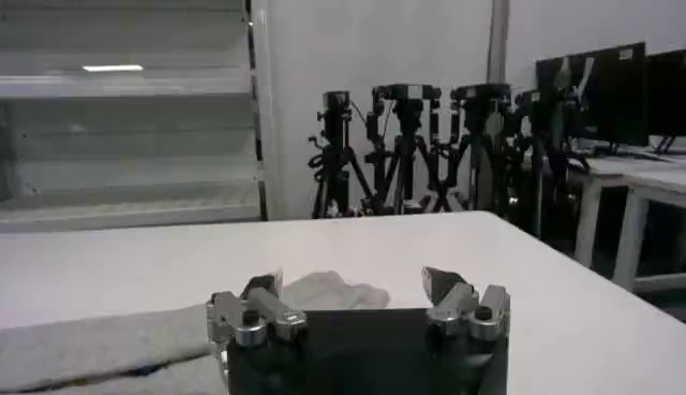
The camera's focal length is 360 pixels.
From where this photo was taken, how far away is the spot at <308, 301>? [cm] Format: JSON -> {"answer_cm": 39.3}
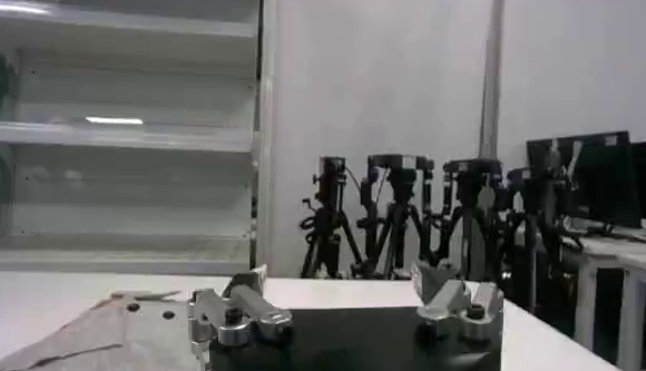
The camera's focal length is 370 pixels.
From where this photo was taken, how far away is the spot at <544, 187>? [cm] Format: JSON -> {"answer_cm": 136.6}
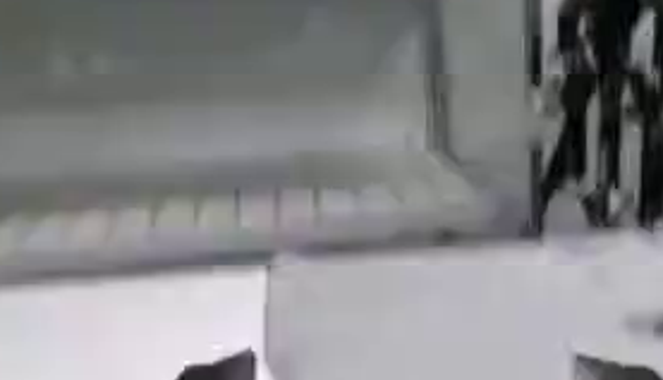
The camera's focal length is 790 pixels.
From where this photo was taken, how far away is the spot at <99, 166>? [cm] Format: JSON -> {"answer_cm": 139.3}
